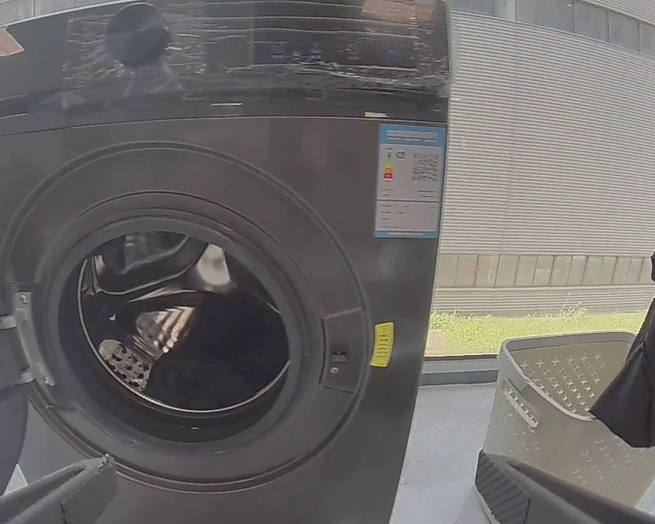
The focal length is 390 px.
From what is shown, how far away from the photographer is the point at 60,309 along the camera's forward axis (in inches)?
15.40

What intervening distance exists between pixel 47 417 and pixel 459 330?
106.9 cm

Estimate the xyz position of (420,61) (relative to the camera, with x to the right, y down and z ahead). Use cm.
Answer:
(8.8, -18.5, 33.2)

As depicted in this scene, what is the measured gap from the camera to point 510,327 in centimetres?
116.8

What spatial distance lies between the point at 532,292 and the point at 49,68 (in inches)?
49.70

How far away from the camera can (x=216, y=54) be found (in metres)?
0.32

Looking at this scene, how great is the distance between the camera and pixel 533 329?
117.8 cm

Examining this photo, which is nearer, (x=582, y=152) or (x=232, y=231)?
(x=232, y=231)

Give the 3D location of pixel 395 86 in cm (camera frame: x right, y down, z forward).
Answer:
(6.4, -16.1, 33.8)

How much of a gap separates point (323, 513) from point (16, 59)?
2.257ft

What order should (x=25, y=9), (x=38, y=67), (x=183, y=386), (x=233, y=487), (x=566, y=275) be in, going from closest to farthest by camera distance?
(x=38, y=67)
(x=233, y=487)
(x=183, y=386)
(x=25, y=9)
(x=566, y=275)

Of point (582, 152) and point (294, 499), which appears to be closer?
point (294, 499)

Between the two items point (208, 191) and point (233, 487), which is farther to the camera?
point (233, 487)

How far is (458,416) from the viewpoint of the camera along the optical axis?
3.309 ft

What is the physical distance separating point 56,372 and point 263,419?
273mm

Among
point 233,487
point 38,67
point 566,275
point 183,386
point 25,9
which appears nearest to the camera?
point 38,67

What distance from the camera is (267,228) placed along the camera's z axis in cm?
38.1

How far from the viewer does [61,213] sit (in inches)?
13.95

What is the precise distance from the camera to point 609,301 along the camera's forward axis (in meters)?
1.18

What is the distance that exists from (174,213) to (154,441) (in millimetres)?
309

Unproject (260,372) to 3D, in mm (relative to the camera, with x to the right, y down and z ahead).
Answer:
(-110, 184, 621)

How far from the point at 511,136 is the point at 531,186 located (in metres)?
0.15

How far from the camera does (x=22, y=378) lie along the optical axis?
0.37 m
